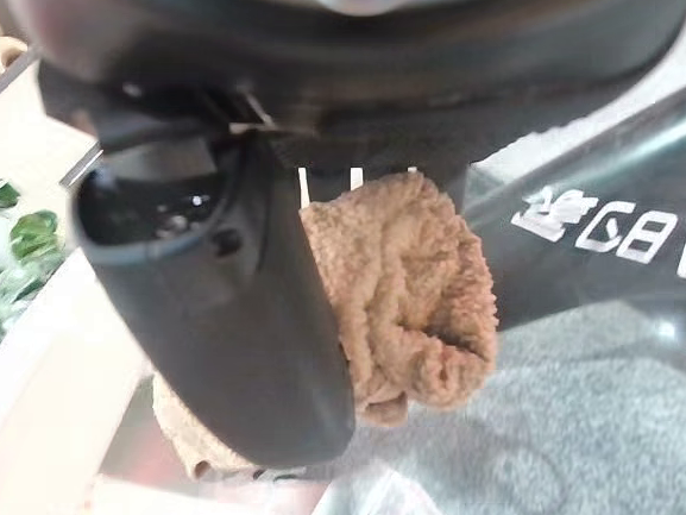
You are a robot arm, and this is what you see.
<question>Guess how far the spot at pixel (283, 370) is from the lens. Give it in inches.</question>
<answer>2.7in</answer>
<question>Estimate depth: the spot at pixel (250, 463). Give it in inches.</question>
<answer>3.4in</answer>
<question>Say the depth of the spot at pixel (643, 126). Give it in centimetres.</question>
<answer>14.8cm</answer>
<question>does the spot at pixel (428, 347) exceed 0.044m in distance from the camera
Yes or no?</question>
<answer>yes</answer>
